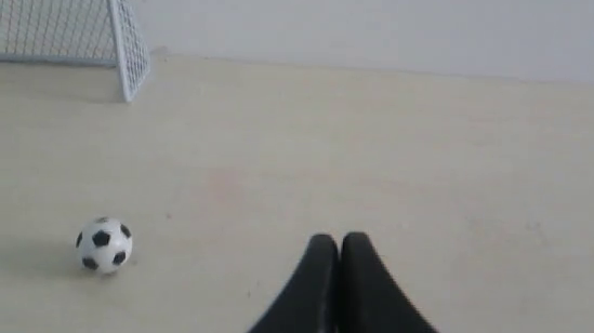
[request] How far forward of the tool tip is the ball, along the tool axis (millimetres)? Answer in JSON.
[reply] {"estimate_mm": 209}
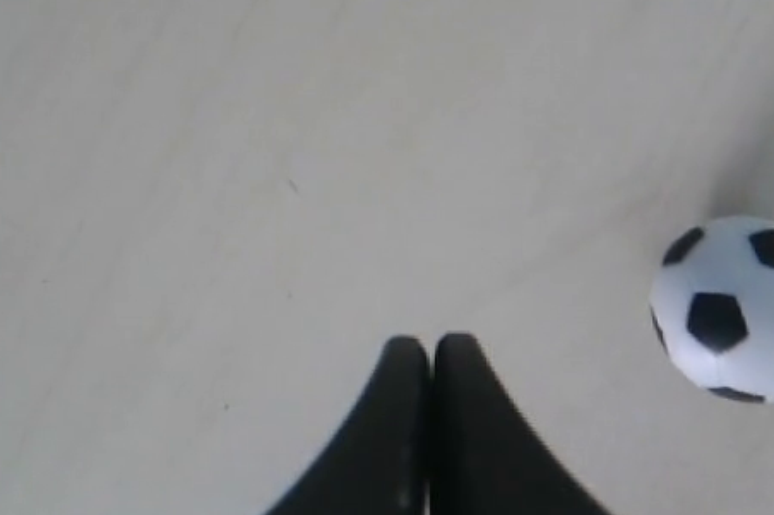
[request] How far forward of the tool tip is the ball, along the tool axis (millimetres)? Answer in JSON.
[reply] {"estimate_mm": 32}
